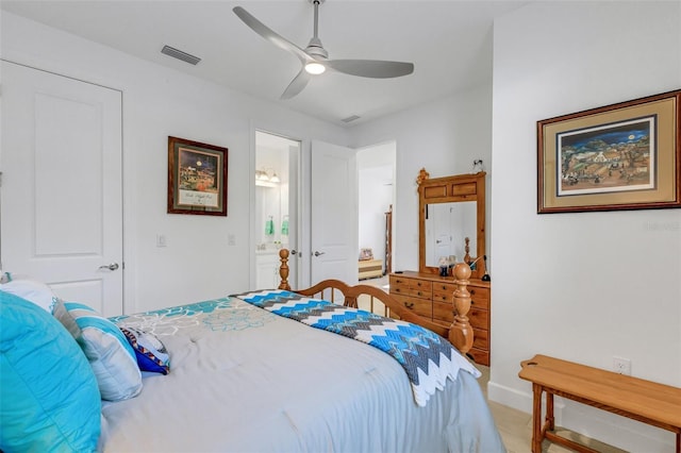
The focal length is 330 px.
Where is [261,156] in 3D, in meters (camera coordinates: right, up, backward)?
(-1.35, 1.19, -5.56)

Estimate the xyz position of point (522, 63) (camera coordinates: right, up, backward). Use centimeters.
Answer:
(120, 108, -215)

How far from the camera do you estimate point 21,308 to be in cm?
73

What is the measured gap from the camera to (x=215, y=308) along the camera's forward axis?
6.63 ft

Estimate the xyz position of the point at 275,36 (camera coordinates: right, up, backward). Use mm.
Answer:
(-347, 1007, -1734)

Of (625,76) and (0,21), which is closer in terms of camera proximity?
(625,76)

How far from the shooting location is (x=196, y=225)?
3102mm

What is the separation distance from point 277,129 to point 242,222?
1.17 meters

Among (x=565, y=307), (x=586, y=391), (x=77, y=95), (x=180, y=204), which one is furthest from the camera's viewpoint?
(x=180, y=204)

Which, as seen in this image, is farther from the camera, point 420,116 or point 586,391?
point 420,116

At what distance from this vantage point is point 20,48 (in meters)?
2.23

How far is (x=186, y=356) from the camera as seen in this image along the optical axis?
1.28m

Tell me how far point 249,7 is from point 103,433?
2.33 m

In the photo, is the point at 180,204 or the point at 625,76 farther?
the point at 180,204

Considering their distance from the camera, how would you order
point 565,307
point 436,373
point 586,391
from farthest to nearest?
point 565,307 > point 586,391 > point 436,373

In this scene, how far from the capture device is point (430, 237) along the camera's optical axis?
3.66m

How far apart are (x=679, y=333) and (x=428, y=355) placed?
4.48 feet

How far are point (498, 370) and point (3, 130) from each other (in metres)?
3.72

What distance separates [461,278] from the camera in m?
1.67

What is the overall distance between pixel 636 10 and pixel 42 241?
3.96 m

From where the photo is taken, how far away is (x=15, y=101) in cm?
221

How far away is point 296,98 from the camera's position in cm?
359

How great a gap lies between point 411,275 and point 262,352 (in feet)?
7.87
